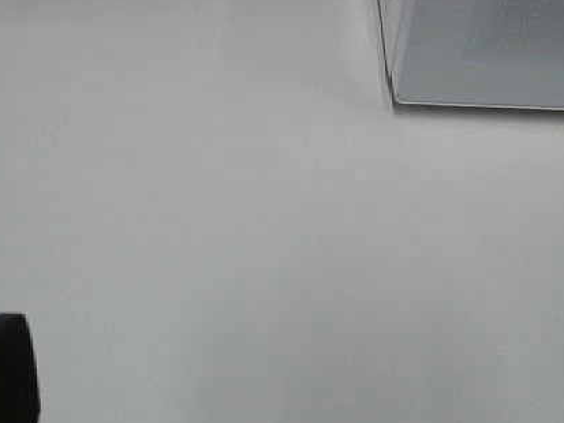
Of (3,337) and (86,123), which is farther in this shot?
(86,123)

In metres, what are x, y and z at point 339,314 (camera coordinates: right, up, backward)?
(0.033, -0.060, -0.391)

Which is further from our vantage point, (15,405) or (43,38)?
(43,38)

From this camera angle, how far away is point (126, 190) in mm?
452

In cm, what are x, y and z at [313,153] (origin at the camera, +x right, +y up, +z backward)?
(2.2, 4.1, -47.5)

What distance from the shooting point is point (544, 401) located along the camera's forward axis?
358 mm

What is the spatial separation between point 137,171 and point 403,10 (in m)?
0.21

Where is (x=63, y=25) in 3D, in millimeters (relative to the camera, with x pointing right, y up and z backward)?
(-182, 156, -569)

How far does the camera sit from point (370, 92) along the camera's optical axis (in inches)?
20.32

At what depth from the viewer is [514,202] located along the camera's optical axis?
1.434 ft

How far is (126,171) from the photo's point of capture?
46.3cm

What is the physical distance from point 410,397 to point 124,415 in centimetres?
14.7

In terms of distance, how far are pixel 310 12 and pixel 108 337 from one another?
0.34 metres

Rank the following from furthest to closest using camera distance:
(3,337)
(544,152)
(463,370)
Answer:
(544,152) → (463,370) → (3,337)

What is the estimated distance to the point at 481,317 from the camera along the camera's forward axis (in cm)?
39.0

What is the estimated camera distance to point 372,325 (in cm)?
38.7

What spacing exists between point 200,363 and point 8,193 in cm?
18.2

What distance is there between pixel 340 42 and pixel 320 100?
75 mm

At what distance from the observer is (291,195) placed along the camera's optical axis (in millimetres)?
449

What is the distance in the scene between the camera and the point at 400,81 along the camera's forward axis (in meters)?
0.48

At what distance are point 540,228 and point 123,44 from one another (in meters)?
0.35

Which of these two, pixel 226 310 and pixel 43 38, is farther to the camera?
pixel 43 38

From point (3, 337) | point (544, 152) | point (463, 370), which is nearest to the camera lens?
point (3, 337)
